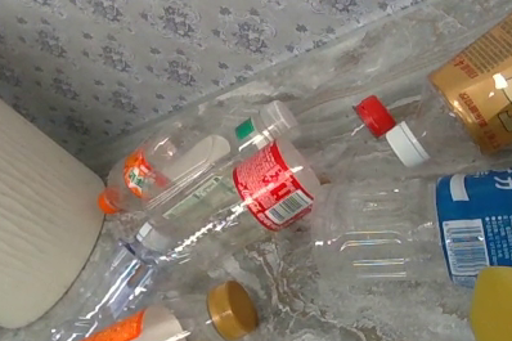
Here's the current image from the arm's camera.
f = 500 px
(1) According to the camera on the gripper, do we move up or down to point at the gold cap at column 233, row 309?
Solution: down
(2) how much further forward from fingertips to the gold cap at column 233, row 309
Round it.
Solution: about 0.19 metres
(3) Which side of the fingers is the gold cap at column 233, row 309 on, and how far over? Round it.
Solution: 0.01 metres to the right
